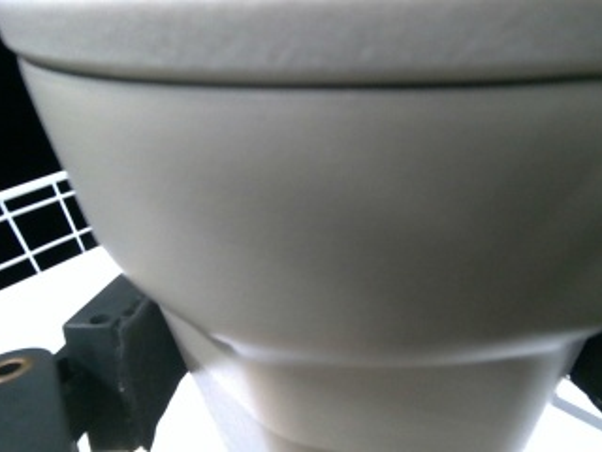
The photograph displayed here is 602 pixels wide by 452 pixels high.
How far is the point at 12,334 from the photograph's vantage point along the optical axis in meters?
0.21

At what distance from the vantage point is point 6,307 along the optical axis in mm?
229

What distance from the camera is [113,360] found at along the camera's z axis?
2.69 inches

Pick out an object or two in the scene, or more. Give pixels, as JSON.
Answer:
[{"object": "cup", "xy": [347, 245]}]

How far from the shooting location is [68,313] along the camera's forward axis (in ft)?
0.72
